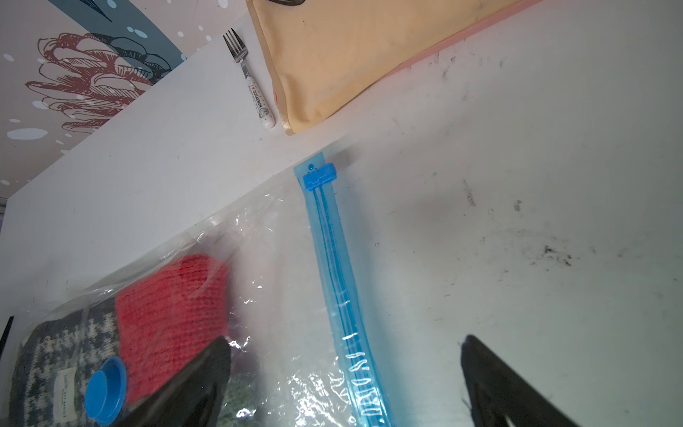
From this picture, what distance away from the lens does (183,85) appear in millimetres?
387

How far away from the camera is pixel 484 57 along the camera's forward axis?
213 mm

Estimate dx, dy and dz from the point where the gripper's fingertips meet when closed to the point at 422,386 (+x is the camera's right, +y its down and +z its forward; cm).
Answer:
(5.9, 6.9, 8.0)

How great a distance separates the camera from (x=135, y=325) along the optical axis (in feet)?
0.778

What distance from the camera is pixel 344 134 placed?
0.817ft

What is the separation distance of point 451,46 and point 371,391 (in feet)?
0.928

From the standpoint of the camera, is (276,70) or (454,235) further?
(276,70)

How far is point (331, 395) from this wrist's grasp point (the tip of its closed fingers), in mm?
137

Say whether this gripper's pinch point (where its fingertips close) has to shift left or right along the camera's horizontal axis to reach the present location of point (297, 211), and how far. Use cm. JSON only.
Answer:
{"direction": "left", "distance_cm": 4.6}

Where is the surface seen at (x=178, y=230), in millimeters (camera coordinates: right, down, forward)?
(-213, 23, 312)

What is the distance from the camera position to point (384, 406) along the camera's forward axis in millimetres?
164

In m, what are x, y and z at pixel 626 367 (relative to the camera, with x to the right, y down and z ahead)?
(0.166, 0.086, 0.140)

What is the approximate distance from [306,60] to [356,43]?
0.201 ft

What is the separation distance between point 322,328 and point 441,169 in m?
0.166

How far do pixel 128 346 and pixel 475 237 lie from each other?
0.333 metres

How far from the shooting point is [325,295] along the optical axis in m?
0.195

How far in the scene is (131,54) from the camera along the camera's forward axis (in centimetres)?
40.9

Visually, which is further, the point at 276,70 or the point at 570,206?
the point at 276,70

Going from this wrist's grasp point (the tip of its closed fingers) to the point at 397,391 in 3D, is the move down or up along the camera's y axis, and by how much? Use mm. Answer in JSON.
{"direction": "down", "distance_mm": 76}

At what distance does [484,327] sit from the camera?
0.556 ft

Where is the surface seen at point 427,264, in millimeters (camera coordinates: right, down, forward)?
(69, 40, 193)

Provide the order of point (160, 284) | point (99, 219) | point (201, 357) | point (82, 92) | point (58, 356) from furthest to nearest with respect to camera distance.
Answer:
1. point (82, 92)
2. point (99, 219)
3. point (58, 356)
4. point (160, 284)
5. point (201, 357)

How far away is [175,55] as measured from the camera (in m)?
0.424

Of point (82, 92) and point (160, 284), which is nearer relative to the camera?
point (160, 284)

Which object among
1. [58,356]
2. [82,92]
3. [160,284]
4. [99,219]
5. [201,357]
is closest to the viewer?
[201,357]

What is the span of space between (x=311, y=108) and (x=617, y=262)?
0.259 m

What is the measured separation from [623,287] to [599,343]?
0.116 feet
